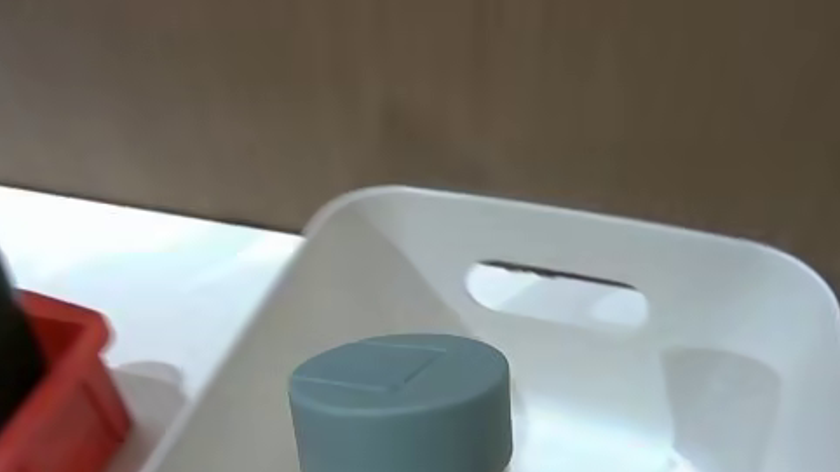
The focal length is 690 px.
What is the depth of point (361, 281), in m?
0.318
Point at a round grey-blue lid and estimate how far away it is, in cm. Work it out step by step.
Position in the image: (401, 422)
Opposite edges: (294, 425), (510, 416)
Size in the image = √((510 - 294)² + (425 - 416)²) = 216 px
Real size ≈ 4.4 cm
Distance from the camera = focal length · real size / size in the image = 690 · 4.4 / 216 = 14.1 cm
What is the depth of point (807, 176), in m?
0.341
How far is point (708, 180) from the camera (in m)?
0.359
